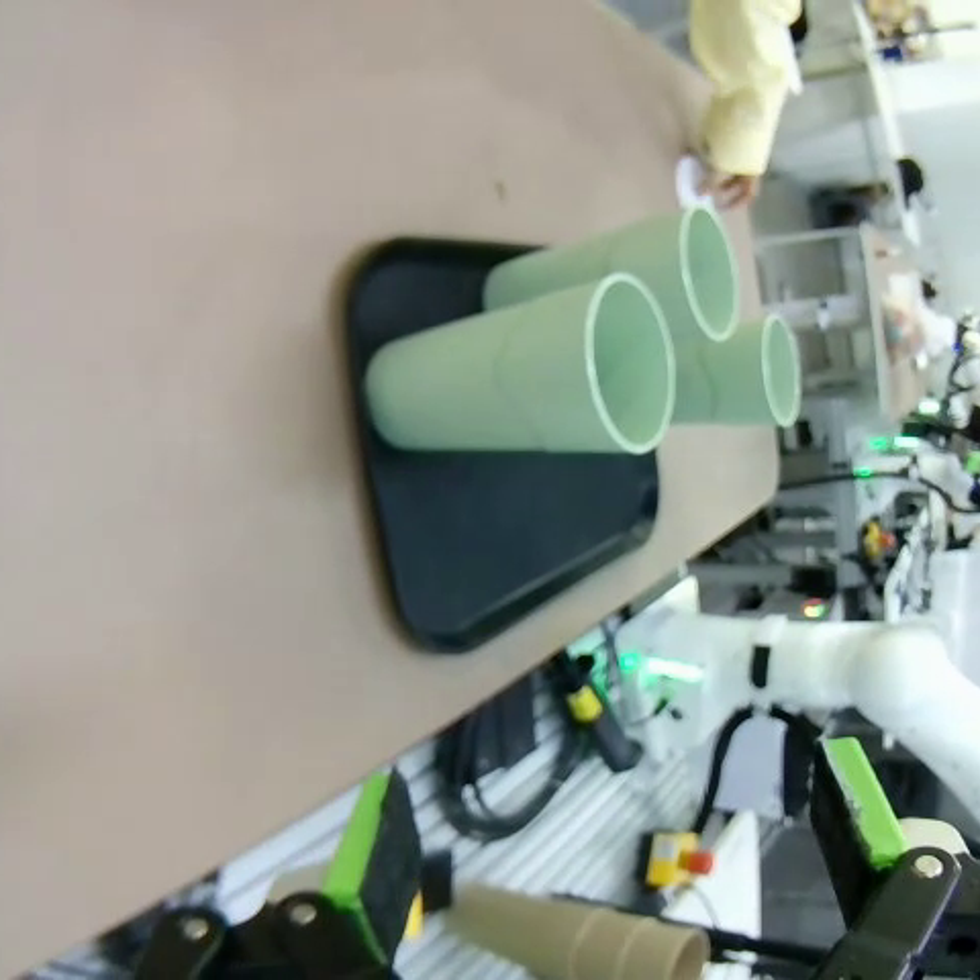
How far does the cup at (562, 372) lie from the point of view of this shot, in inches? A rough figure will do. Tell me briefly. The camera sees the cup at (562, 372) at a depth of 13 in.
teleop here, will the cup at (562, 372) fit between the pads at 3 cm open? nope
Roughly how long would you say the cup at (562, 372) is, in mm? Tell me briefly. The real-world length of the cup at (562, 372) comes to approximately 171 mm.
